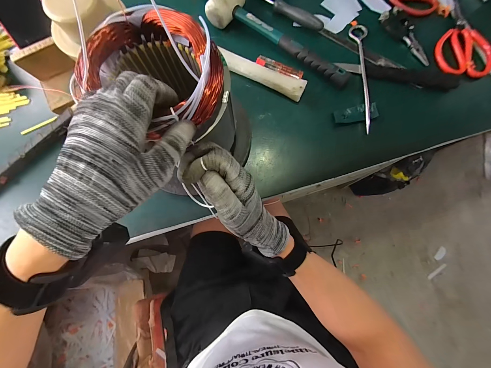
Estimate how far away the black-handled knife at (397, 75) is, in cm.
38.3
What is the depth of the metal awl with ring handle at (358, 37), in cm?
38.5
